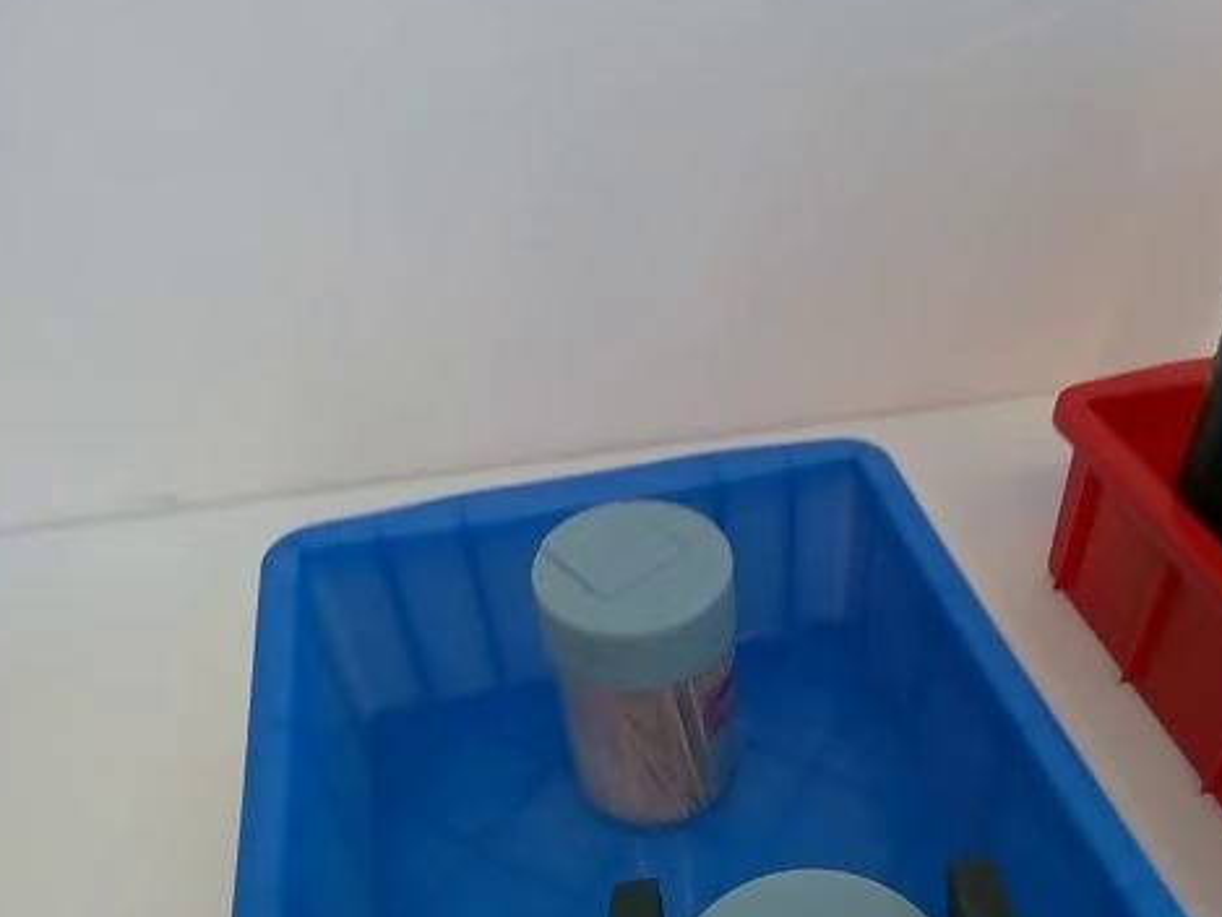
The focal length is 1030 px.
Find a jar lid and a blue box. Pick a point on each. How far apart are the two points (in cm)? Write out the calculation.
Jar lid: pixel (631, 577), depth ≈ 24.1 cm
Blue box: pixel (428, 860), depth ≈ 27.5 cm
Difference in the image plane ≈ 9.7 cm
Depth difference = 27.5 - 24.1 = 3.4 cm
Distance = sqrt(difference in the image plane^2 + depth difference^2) = sqrt(9.7^2 + 3.4^2) = 10.3 cm
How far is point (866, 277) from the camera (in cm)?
40.3
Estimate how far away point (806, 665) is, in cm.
33.1
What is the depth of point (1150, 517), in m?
0.293
